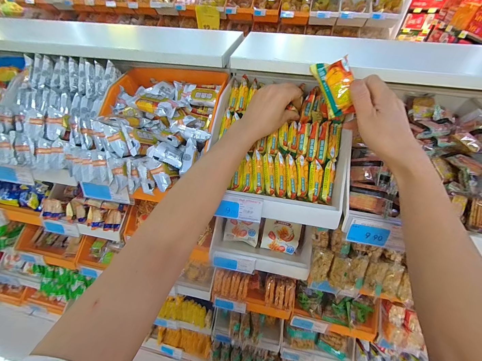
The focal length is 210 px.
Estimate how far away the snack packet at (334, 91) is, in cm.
30.0
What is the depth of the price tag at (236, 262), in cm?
46.9
